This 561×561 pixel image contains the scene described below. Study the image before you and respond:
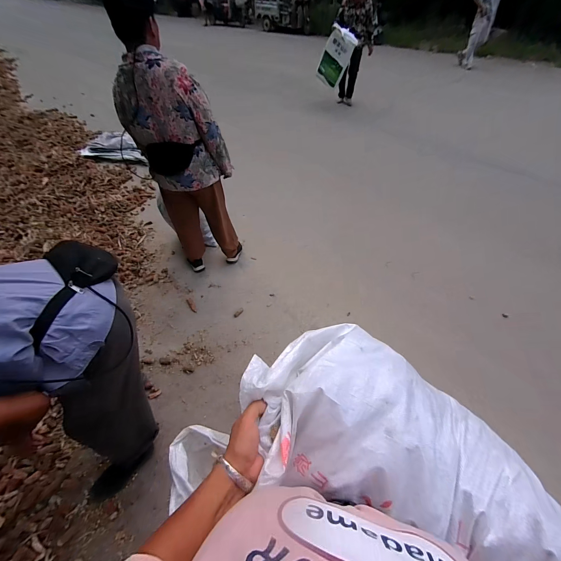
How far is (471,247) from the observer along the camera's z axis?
207.6 cm

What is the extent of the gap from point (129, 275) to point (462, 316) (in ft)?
7.771

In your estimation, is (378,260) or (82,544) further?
(378,260)

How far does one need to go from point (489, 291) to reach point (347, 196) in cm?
139.0

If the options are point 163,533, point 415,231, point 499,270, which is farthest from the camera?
point 415,231

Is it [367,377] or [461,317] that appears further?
[461,317]

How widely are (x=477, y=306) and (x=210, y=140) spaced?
1.970 m

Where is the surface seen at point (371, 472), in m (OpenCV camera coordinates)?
(0.134, 0.281, 0.396)

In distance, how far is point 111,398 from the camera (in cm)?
82.7

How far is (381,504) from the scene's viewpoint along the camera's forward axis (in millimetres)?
392

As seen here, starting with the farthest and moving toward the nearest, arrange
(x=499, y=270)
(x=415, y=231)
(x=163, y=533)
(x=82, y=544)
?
(x=415, y=231) → (x=499, y=270) → (x=82, y=544) → (x=163, y=533)

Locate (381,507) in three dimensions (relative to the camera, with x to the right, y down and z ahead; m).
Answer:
(0.146, 0.327, 0.390)

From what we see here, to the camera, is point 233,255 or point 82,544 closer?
point 82,544

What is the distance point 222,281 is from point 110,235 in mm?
1092

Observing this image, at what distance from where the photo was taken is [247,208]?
8.405 feet

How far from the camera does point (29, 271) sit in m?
0.734

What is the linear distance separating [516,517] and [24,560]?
1534mm

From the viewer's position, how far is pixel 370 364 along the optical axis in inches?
18.45

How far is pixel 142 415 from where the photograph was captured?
105.8cm

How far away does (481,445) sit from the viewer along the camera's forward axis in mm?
453

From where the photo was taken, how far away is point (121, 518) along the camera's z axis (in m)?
1.112

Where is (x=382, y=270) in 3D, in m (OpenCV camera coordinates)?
(0.852, -0.084, 2.263)

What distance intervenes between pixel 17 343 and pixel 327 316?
142.3cm
